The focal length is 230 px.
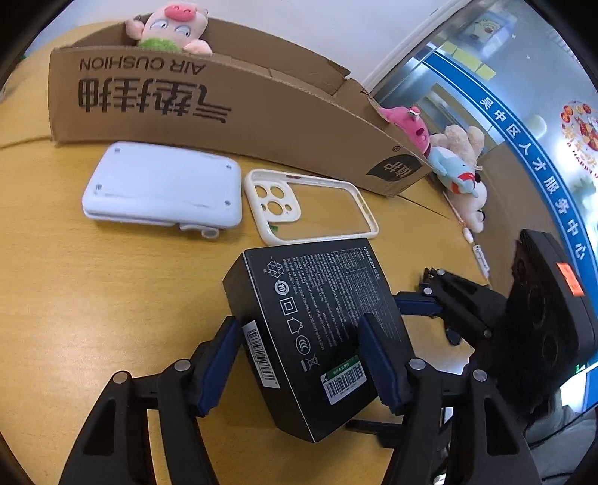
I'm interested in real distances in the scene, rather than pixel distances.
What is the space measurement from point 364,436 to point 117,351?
18.2 centimetres

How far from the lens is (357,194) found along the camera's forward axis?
265 millimetres

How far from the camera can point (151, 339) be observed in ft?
0.330

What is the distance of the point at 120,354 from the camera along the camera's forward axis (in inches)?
3.40

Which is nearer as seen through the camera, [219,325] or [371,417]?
[219,325]

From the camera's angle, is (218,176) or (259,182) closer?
(218,176)

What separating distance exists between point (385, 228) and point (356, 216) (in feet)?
0.178

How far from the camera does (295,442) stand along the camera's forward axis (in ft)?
0.369

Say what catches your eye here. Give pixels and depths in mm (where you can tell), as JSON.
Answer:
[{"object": "cardboard box", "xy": [224, 112], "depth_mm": 141}, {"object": "black box", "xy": [321, 335], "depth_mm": 109}, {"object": "phone case", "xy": [310, 205], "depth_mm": 215}, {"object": "yellow bench", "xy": [93, 298]}]

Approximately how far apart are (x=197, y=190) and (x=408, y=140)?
33.0 centimetres

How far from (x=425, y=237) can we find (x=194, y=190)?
0.361 meters

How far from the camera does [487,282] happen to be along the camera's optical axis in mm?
548

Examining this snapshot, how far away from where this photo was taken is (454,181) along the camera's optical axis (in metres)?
0.475

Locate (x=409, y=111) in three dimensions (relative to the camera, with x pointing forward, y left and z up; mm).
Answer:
(429, -270, 361)

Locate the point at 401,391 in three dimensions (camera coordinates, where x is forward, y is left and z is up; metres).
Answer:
(0.064, -0.035, -0.045)

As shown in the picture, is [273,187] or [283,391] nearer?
[283,391]

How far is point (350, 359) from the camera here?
0.367ft

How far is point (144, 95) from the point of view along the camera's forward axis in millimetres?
101
